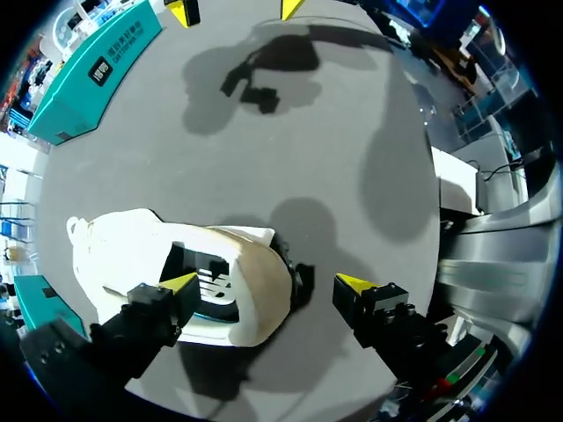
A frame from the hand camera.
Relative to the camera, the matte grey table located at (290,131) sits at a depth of 20.9 centimetres.
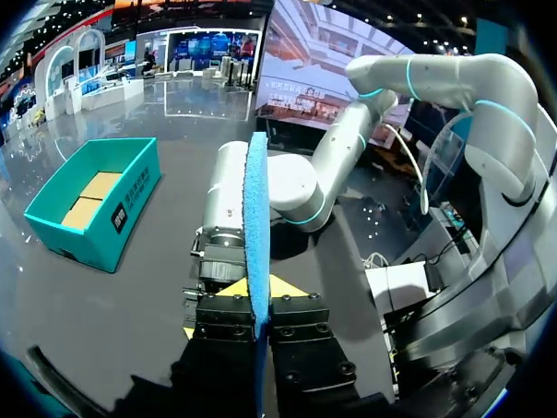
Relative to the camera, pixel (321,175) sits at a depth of 37.6 centimetres.
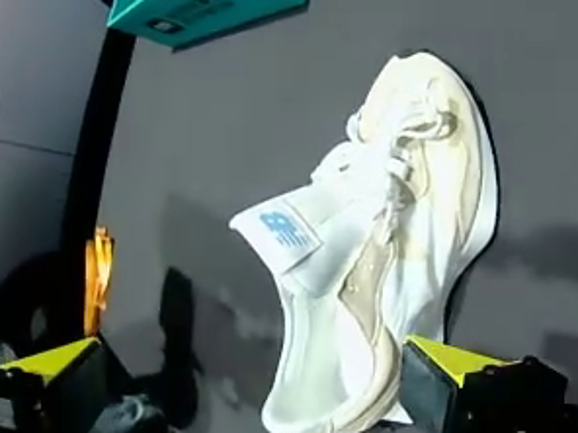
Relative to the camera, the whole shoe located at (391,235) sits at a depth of 23.7 centimetres.
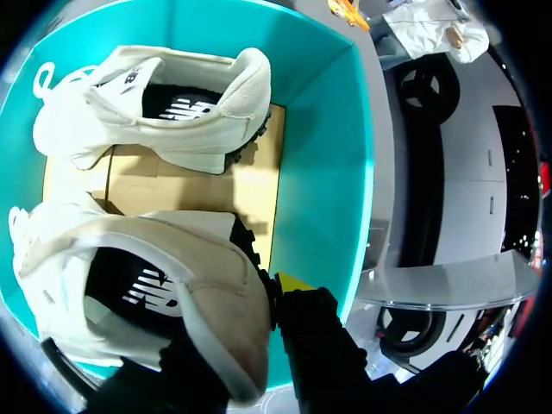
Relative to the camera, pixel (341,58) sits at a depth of 11.4 centimetres.
